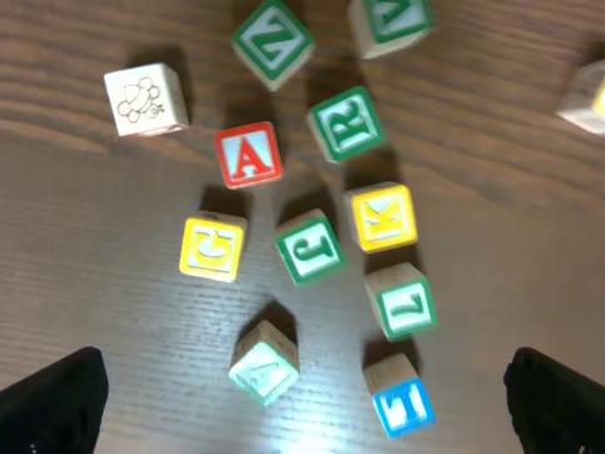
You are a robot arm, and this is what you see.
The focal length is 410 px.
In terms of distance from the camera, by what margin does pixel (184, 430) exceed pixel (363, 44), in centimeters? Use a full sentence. The distance from the camera to pixel (184, 430) exceeds that to pixel (363, 44) by 4.4 centimetres.
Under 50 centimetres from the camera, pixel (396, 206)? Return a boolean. True
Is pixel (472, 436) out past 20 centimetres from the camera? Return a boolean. True
